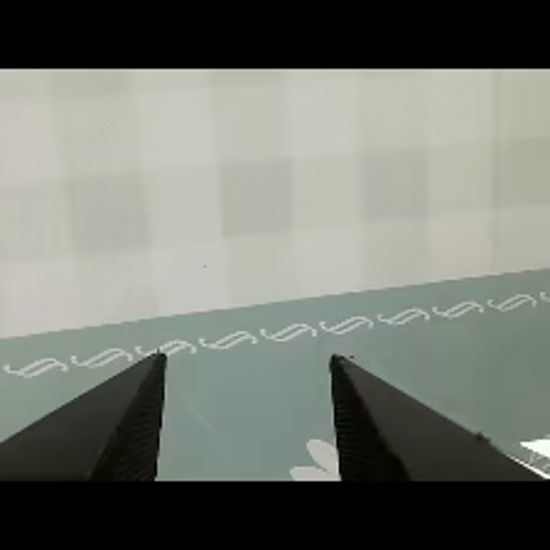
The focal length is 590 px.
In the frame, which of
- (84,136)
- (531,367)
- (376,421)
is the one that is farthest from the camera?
(531,367)

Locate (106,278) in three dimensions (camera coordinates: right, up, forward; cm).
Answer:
(-7.8, 0.3, 30.8)

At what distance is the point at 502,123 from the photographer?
33.0cm

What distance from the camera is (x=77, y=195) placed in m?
0.298

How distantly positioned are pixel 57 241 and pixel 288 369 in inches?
5.63

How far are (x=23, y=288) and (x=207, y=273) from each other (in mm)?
95

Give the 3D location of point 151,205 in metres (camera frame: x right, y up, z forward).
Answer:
(-0.054, 0.041, 0.305)

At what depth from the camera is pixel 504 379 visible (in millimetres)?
363

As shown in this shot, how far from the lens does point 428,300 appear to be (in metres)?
0.343

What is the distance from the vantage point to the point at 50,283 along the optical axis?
0.304m

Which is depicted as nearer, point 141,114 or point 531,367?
point 141,114

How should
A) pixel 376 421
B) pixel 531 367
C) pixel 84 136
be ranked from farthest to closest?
pixel 531 367
pixel 84 136
pixel 376 421

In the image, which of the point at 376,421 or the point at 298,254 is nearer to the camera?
the point at 376,421

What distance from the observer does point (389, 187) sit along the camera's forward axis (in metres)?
0.326

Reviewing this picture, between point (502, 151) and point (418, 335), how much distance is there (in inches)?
4.52

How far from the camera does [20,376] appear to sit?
12.25 inches

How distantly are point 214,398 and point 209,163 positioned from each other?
0.427ft

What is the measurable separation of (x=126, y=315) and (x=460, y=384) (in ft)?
0.665

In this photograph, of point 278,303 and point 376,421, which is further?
point 278,303

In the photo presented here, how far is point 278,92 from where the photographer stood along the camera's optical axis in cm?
30.5

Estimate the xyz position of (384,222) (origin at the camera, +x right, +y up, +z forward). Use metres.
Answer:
(0.072, 0.035, 0.329)

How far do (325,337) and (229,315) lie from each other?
0.057 meters

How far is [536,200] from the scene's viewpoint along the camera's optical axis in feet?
1.127
